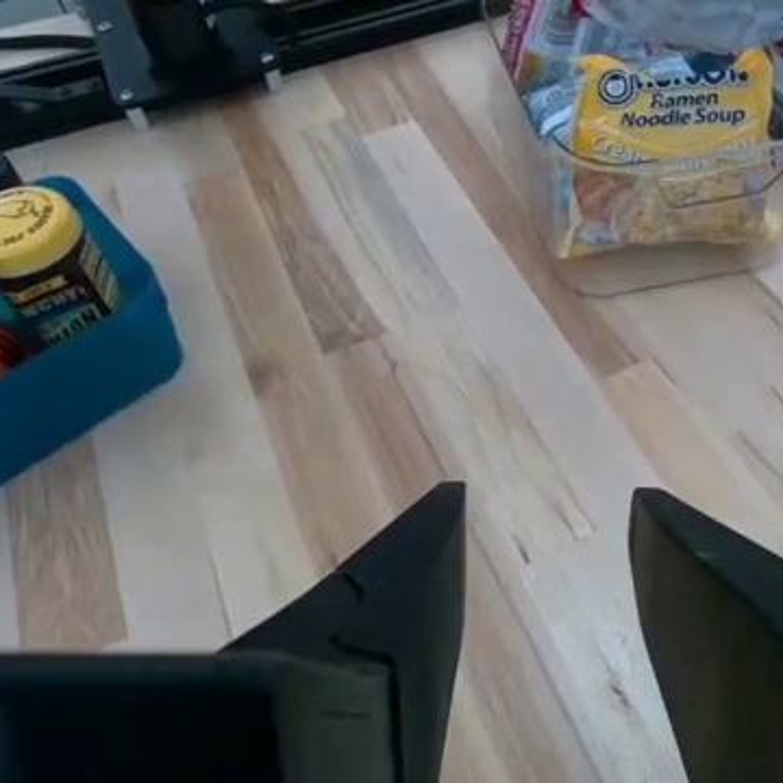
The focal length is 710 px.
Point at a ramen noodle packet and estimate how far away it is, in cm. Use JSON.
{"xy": [662, 112], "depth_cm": 39.5}
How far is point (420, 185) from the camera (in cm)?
49.3
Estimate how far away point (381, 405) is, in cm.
39.0
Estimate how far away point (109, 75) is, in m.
0.530
